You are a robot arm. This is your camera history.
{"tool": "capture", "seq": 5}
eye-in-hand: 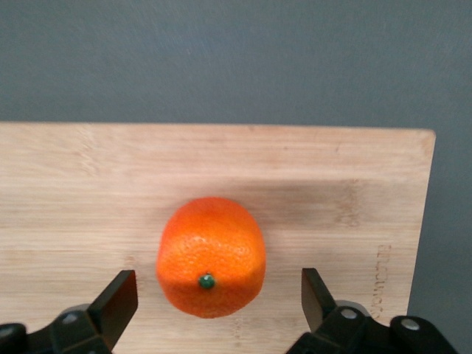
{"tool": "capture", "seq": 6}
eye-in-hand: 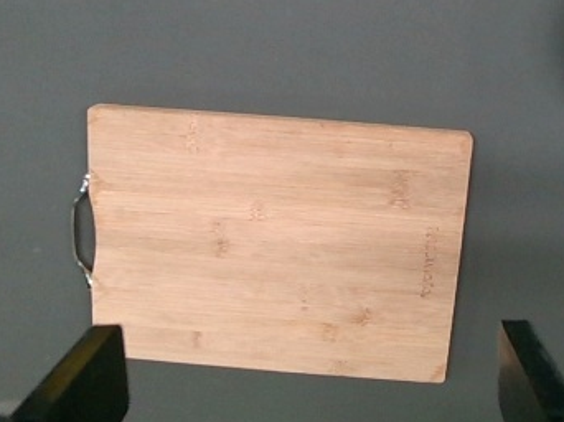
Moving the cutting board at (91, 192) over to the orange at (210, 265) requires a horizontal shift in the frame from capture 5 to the right.
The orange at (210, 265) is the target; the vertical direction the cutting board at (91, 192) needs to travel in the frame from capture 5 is down.
